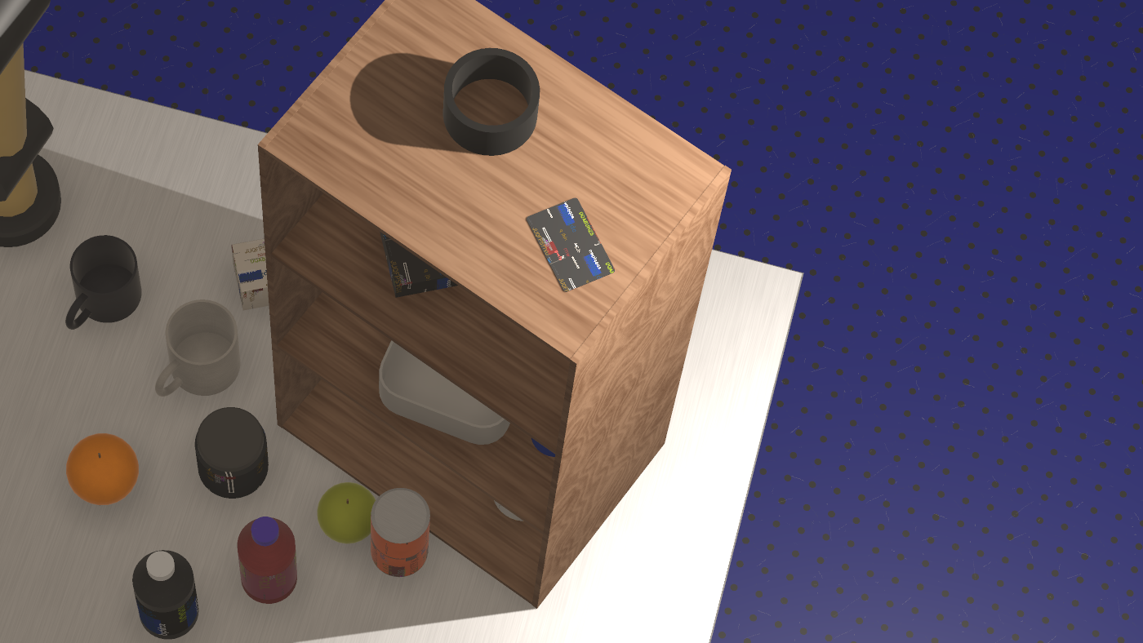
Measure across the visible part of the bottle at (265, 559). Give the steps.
True size ≈ 6.3 cm
Opposite edges: (239, 561), (296, 558)
Size in pixels = √((296 − 239)² + (561 − 558)²) = 57 px
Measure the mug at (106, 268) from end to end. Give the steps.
True size ≈ 10.2 cm
Opposite edges: (102, 322), (109, 235)
Size in pixels = √((109 − 102)² + (322 − 235)²) = 87 px
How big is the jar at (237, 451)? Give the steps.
True size ≈ 8.0 cm
Opposite edges: (196, 455), (267, 449)
Size in pixels = √((267 − 196)² + (455 − 449)²) = 71 px
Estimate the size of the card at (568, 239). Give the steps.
True size ≈ 8.3 cm
Opposite edges: (551, 207), (590, 281)
Size in pixels = √((590 − 551)² + (281 − 207)²) = 84 px
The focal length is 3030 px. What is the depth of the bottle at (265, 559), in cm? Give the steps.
Distance = focal length × true size / size in pixels = 3030 × 6.3 / 57 = 334.9 cm
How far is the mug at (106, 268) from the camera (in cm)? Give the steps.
Distance = focal length × true size / size in pixels = 3030 × 10.2 / 87 = 355.2 cm
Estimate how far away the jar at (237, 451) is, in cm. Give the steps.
Distance = focal length × true size / size in pixels = 3030 × 8.0 / 71 = 341.4 cm
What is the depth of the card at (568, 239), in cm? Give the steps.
Distance = focal length × true size / size in pixels = 3030 × 8.3 / 84 = 299.4 cm
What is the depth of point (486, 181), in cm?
289.2
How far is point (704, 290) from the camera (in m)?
3.65
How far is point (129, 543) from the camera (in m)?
3.47
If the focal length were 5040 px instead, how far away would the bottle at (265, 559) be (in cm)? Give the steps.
Distance = focal length × true size / size in pixels = 5040 × 6.3 / 57 = 557.1 cm
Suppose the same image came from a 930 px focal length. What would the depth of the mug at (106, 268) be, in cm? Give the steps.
Distance = focal length × true size / size in pixels = 930 × 10.2 / 87 = 109.0 cm
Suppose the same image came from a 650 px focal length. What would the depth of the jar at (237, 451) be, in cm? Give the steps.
Distance = focal length × true size / size in pixels = 650 × 8.0 / 71 = 73.2 cm
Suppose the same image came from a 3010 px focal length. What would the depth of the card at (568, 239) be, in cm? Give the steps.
Distance = focal length × true size / size in pixels = 3010 × 8.3 / 84 = 297.4 cm
